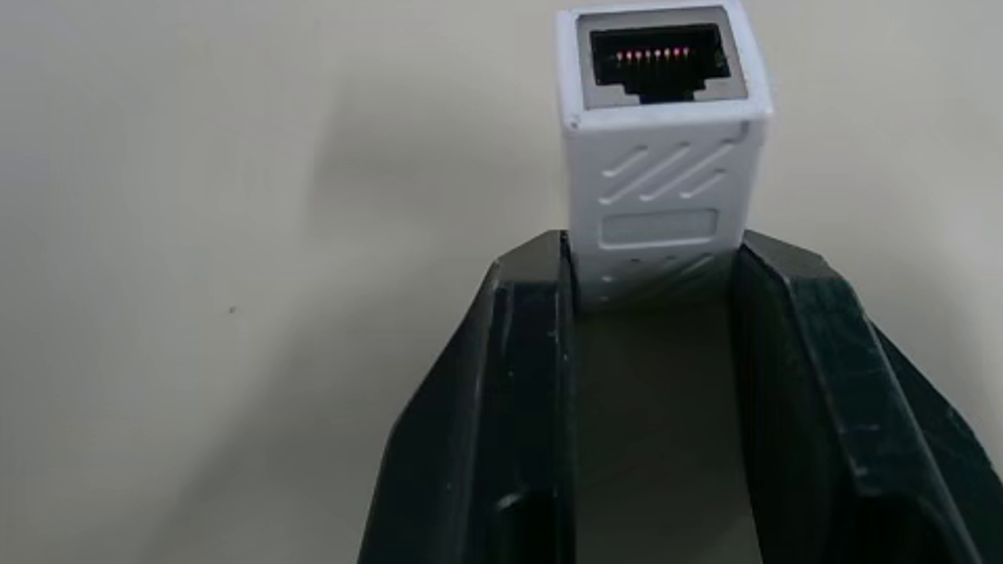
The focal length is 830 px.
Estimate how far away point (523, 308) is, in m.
0.077
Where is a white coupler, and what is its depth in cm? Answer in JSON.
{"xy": [663, 161], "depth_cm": 8.2}
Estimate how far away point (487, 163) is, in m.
0.113
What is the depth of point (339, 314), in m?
0.101
